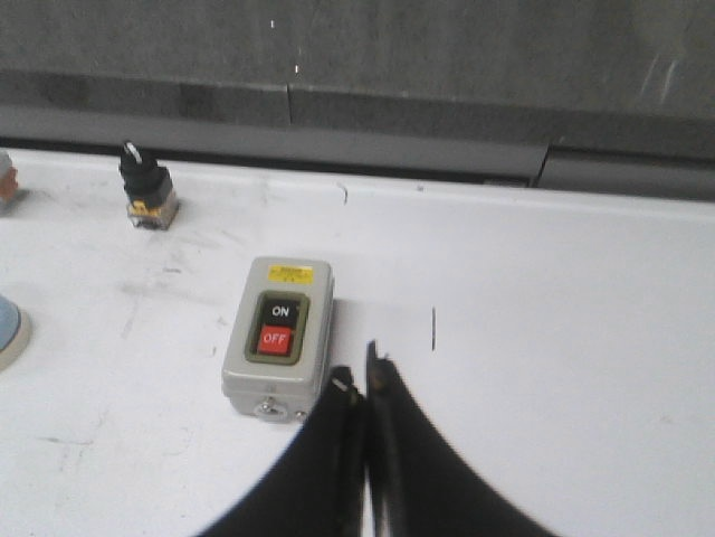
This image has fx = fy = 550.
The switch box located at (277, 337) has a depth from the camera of 332 mm.
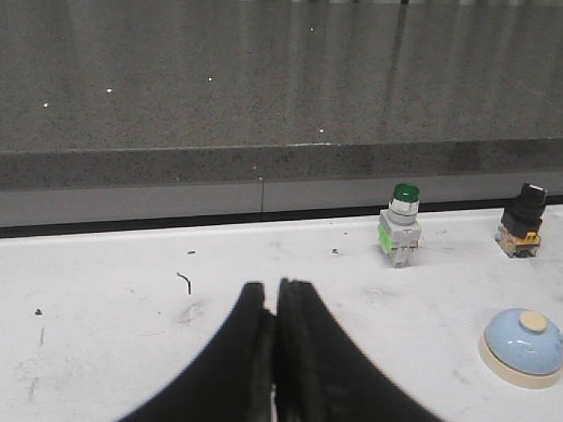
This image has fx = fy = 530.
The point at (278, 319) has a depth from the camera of 112 mm.
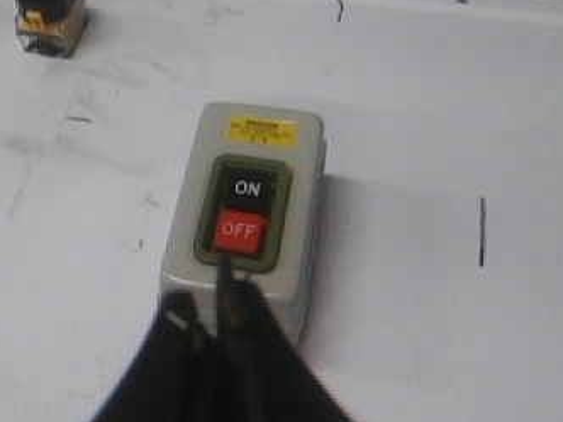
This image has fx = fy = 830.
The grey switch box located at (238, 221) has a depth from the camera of 330 mm.
